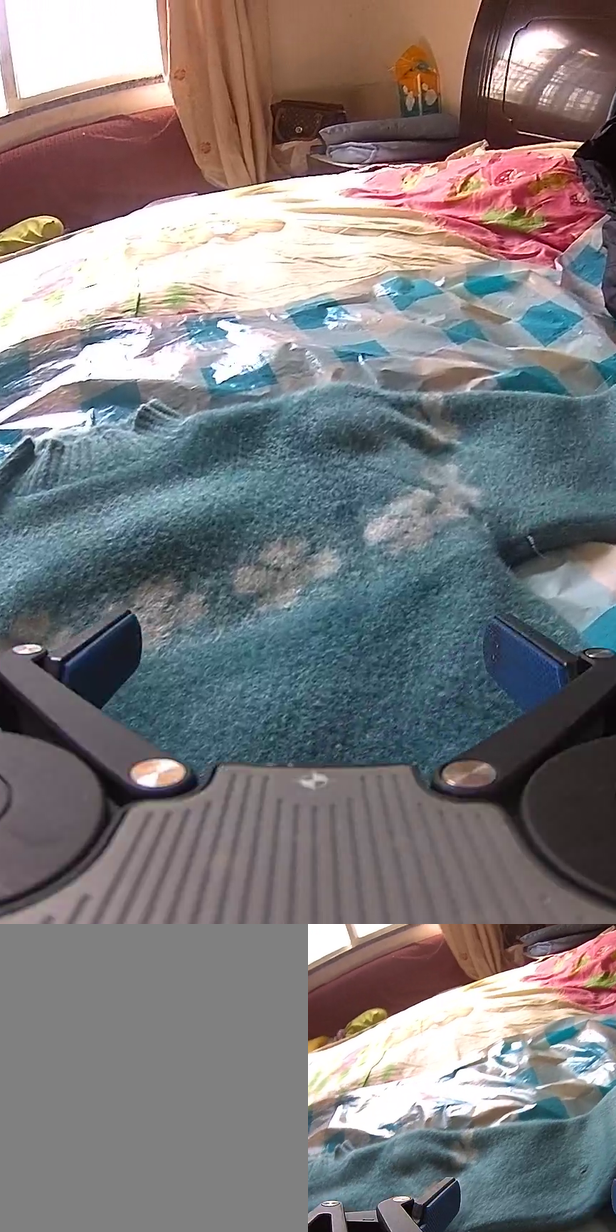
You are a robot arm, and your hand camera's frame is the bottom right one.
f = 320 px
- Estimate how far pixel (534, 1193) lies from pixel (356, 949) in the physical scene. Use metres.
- 2.346 m.
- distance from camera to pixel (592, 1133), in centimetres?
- 29.7 cm.
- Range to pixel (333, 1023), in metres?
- 2.151 m.
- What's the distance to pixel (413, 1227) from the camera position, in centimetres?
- 7.7 cm.
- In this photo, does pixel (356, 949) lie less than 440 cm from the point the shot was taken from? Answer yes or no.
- Yes.
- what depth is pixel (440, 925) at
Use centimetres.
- 195.4 cm.
